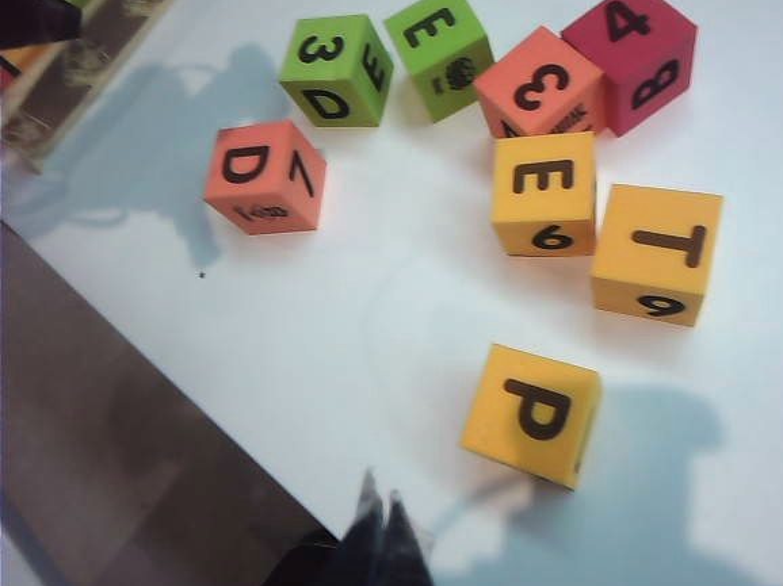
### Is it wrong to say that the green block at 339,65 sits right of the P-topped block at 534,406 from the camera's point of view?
yes

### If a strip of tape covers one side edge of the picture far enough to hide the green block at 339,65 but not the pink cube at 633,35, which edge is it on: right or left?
left

